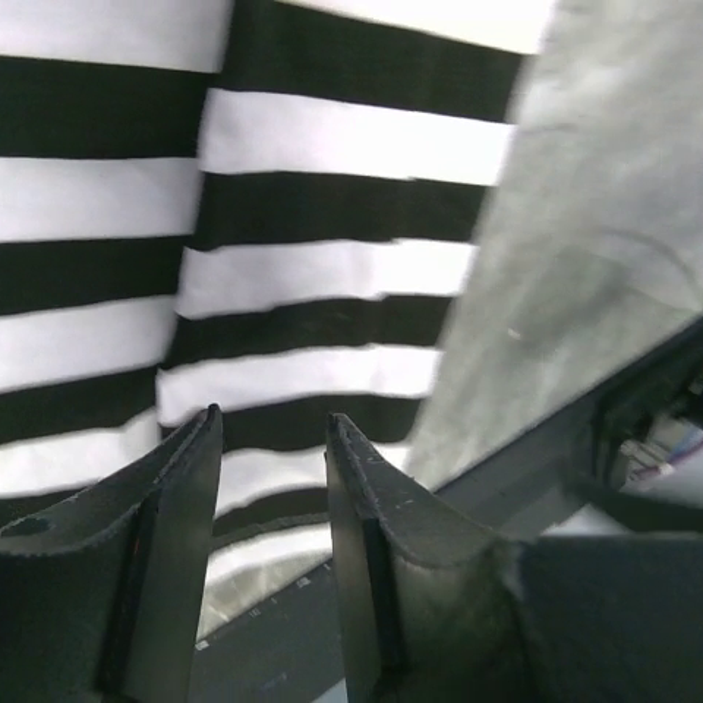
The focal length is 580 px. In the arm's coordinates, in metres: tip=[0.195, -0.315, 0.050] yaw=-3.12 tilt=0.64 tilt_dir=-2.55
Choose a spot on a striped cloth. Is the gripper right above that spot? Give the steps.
Striped cloth: at (119, 216)
Spot straight below the gripper: (218, 363)
Error right in the picture ≈ -0.022 m
Error up in the picture ≈ 0.048 m
Picture right, in the arm's axes = (cos(yaw), sin(yaw)) = (cos(-3.12), sin(-3.12)) = (-1.000, -0.022)
Picture up, in the arm's axes = (-sin(yaw), cos(yaw)) = (0.022, -1.000)
Move = error right × picture right + error up × picture up = -0.022 × (-1.000, -0.022) + 0.048 × (0.022, -1.000) = (0.023, -0.048) m
Target = tip + move = (0.195, -0.315) + (0.023, -0.048) = (0.218, -0.363) m
Distance to move = √(0.023² + (-0.048)²) = 0.053 m
Lined up (within 0.02 m)? 0.053 ≥ 0.02, so no
